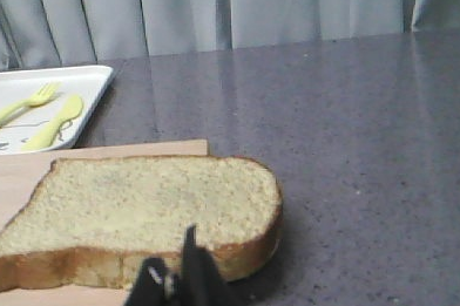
Laterally, the plain greenish-tan bread near column 96, row 216 lies away from the gripper tips by 4 cm to the left.
Measured along the approach axis, the fingertips are short of the plain greenish-tan bread near column 96, row 216 by 17 cm.
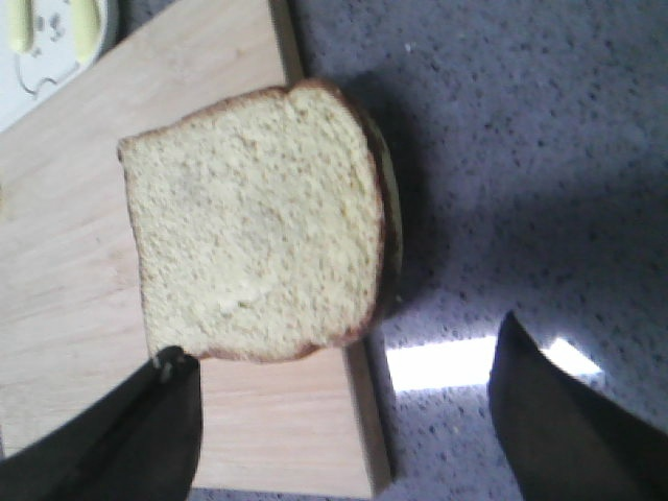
Laterally, the plain greenish-tan bread near column 263, row 204 lies away from the gripper tips by 3 cm to the left.
Measured along the approach axis, the fingertips are short of the plain greenish-tan bread near column 263, row 204 by 11 cm.
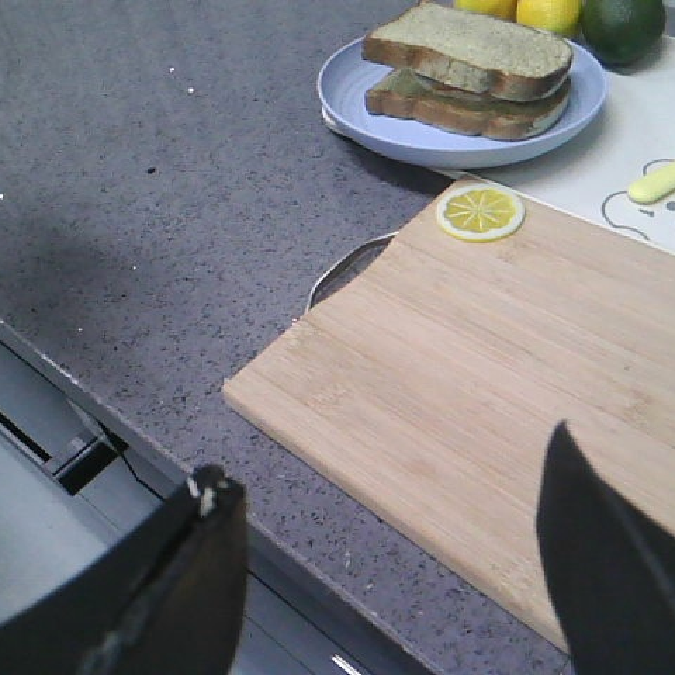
Laterally, the sandwich near column 471, row 73 lies away from the gripper tips by 6 cm to the right.
Measured along the approach axis, the fingertips are short of the sandwich near column 471, row 73 by 42 cm.
